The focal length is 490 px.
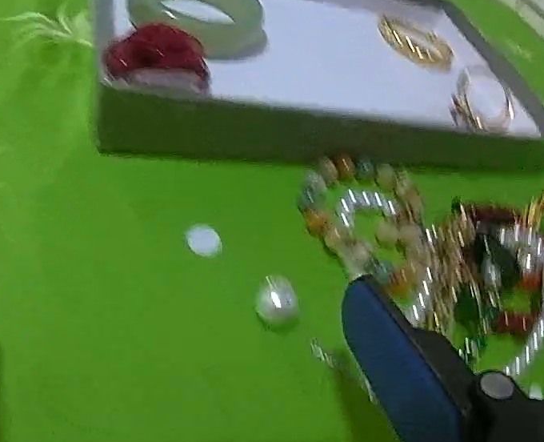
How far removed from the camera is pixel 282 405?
14.8cm

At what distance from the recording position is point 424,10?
1.224 ft

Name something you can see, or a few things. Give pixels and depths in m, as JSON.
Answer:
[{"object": "loose pearl", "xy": [277, 301], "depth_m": 0.159}, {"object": "green bedspread", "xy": [65, 181], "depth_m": 0.168}]

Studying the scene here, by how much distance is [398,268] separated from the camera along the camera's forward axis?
0.194m

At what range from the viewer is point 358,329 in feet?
0.386

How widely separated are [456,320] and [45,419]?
0.152 meters

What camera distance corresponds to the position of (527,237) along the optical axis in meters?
0.217

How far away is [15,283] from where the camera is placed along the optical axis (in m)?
0.138

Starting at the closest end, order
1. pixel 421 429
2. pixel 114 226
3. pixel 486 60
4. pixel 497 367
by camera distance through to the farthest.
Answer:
pixel 421 429, pixel 114 226, pixel 497 367, pixel 486 60

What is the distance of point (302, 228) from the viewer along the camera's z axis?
197mm

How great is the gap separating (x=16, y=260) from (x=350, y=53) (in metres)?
0.240

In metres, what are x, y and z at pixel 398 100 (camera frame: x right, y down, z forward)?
(0.079, -0.069, 0.286)

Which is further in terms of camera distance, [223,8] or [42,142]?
[223,8]

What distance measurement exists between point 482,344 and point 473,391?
0.122 meters

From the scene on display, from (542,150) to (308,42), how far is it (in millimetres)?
166

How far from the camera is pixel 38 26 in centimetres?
21.9

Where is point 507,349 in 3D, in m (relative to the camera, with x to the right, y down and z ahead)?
(0.107, 0.058, 0.196)

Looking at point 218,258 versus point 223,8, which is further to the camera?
point 223,8
